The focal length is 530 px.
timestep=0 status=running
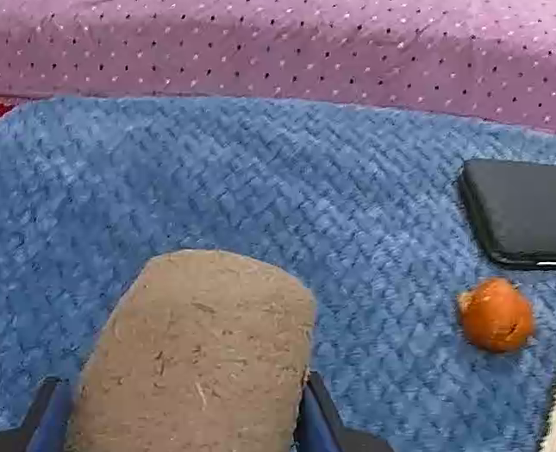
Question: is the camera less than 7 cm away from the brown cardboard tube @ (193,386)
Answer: Nope.

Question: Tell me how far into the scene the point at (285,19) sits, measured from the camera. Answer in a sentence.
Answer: From the viewpoint of this photo, the point at (285,19) is 86 cm away.

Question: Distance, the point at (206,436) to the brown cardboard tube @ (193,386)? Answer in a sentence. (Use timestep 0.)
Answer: distance from the point at (206,436) to the brown cardboard tube @ (193,386) is roughly 1 cm

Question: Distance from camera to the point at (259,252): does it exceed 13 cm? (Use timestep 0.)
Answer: Yep.

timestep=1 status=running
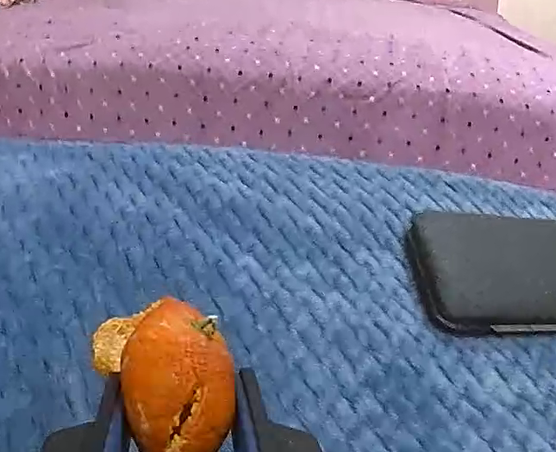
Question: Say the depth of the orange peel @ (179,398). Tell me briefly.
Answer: The orange peel @ (179,398) sits 9 cm from the camera.

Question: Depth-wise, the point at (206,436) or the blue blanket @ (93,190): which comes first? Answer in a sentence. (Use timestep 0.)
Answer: Looking at the point at (206,436) and the blue blanket @ (93,190), what sits nearer the lens is the point at (206,436).

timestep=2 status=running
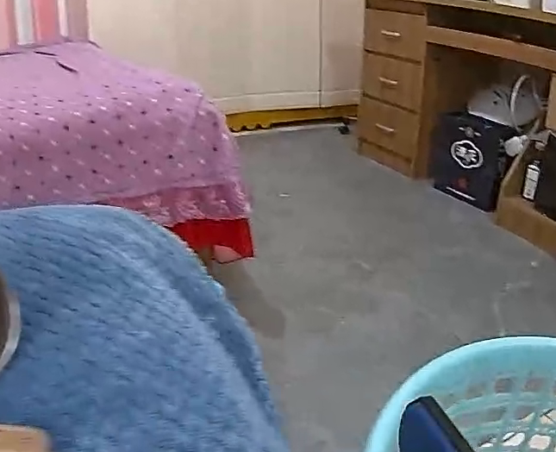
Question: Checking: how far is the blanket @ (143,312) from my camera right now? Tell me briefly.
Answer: From the lens, the blanket @ (143,312) is about 32 cm away.

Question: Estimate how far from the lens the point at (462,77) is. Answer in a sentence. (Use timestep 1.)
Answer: From where the picture was taken, the point at (462,77) is about 86 cm away.

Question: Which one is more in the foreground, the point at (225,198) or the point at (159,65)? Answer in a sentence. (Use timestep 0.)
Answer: Of the point at (225,198) and the point at (159,65), the one in front from the camera's view is the point at (225,198).

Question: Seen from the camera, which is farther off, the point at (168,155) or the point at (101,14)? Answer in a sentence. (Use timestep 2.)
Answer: Comparing the point at (101,14) and the point at (168,155), the more distant object is the point at (101,14).

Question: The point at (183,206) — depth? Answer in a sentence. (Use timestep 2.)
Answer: Looking through the camera, the point at (183,206) is about 107 cm away.

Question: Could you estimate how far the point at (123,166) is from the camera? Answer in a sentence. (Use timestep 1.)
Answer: The z-distance from the camera to the point at (123,166) is 33 cm.

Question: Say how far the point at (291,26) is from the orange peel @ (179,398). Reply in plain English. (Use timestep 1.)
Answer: Straight-line distance, the point at (291,26) to the orange peel @ (179,398): 109 cm.

